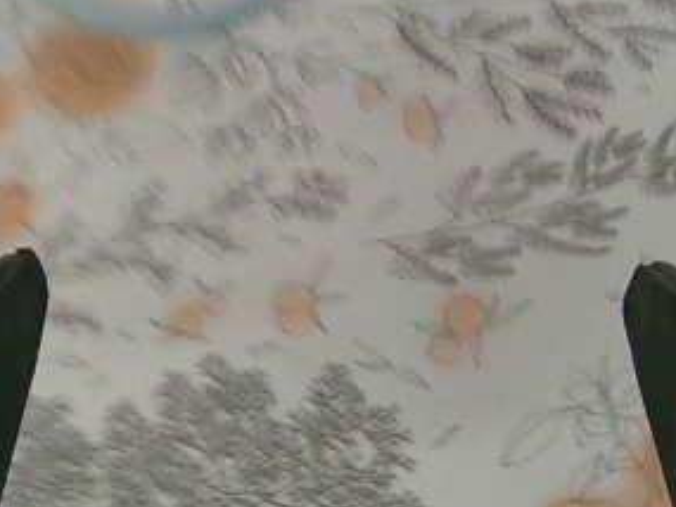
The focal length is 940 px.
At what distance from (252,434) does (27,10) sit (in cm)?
16.0

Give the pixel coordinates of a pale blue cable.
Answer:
[176, 1]

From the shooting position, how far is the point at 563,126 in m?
0.279

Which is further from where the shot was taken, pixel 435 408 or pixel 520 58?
pixel 520 58

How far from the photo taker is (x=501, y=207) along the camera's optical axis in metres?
0.272

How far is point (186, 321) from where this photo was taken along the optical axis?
265 millimetres

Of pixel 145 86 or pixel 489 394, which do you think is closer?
pixel 489 394

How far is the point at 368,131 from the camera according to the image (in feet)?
0.926

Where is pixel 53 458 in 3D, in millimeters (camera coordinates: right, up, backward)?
(-75, -54, -254)

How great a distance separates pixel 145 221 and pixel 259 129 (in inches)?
1.74

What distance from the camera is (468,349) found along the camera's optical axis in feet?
0.846

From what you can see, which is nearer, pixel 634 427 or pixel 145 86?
pixel 634 427

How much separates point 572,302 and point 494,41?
0.286 feet

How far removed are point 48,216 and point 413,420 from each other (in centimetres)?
12.2

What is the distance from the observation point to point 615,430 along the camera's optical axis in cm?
24.9

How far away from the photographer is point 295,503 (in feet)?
0.810

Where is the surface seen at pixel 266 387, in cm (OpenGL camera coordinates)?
(-1.9, -3.6, -25.7)

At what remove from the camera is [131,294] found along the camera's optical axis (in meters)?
0.268
